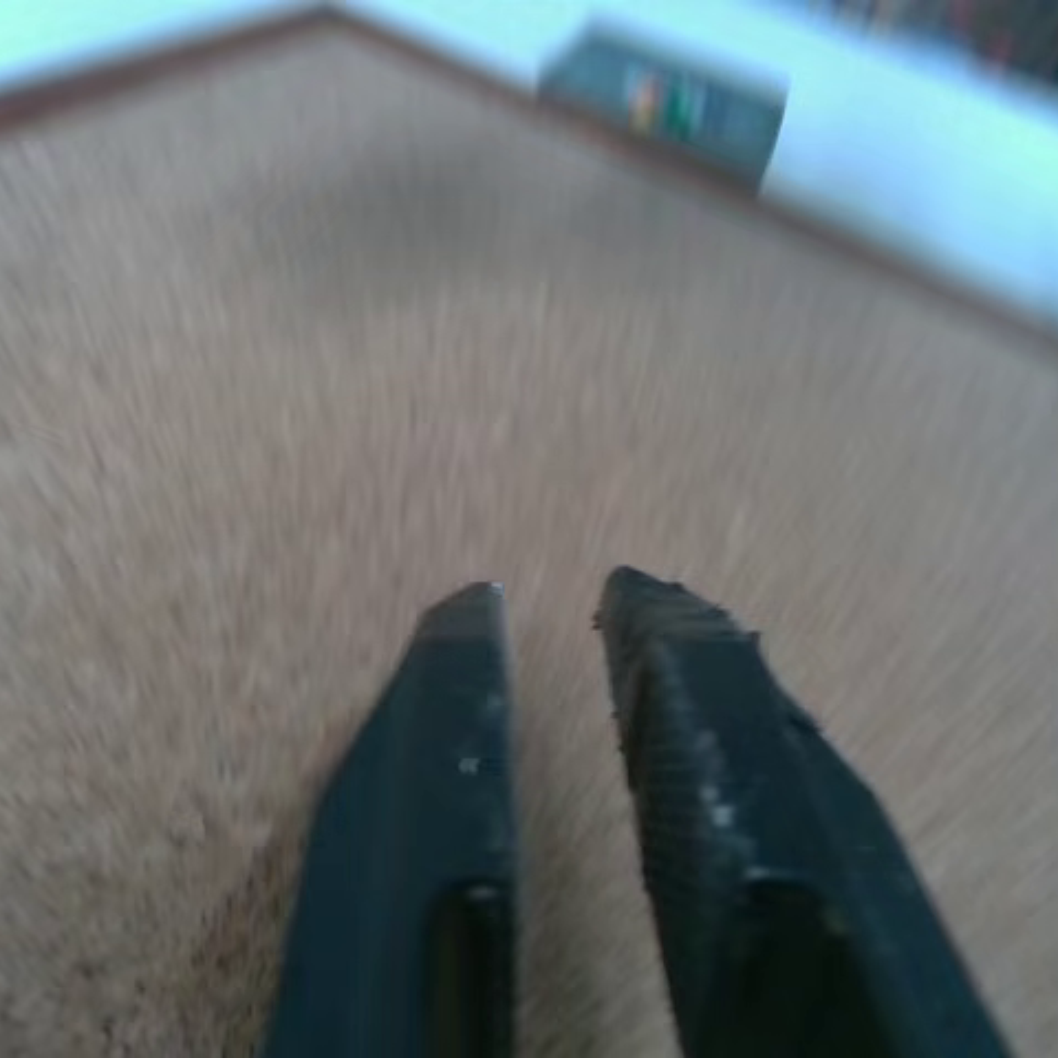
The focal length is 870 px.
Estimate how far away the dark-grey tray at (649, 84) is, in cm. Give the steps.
Real size ≈ 9.4 cm
Edge pixels: (568, 48), (775, 141)
Size in pixels = √((775 - 568)² + (141 - 48)²) = 227 px
Distance = focal length × real size / size in pixels = 870 × 9.4 / 227 = 36.0 cm
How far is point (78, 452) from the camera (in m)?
0.143
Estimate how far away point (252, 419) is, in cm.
15.8
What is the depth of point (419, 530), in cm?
14.9
